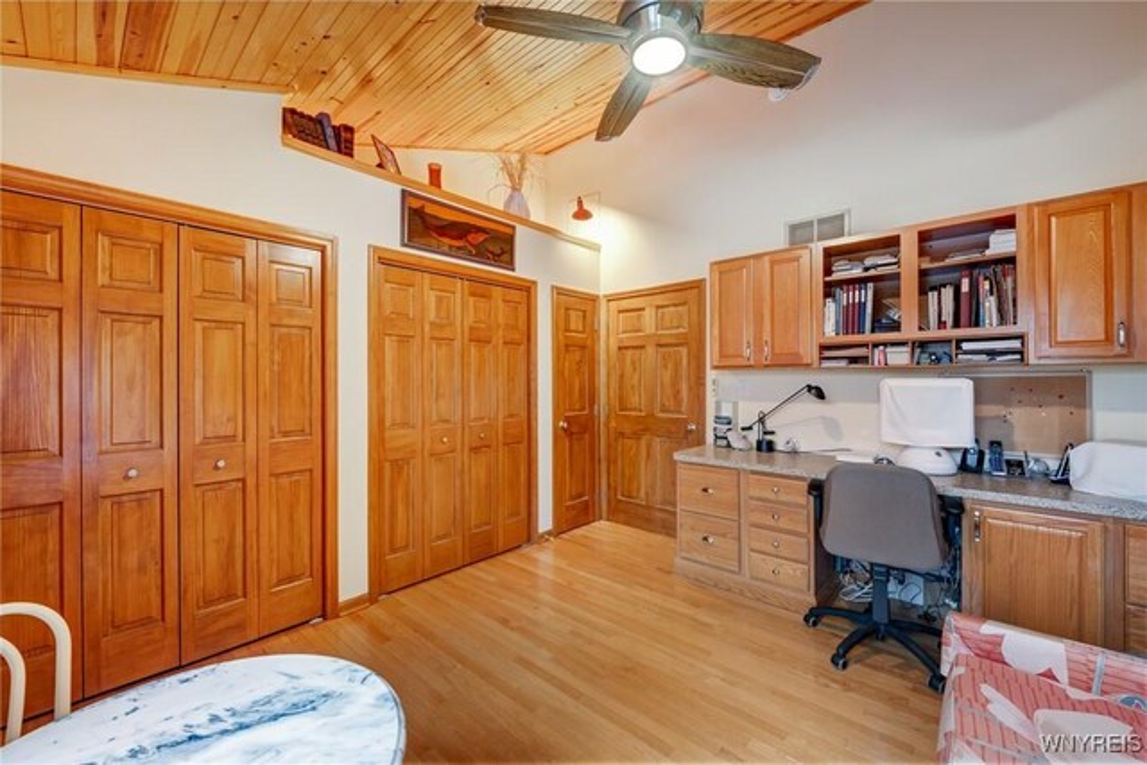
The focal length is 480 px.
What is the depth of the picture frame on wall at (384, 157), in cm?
314.3
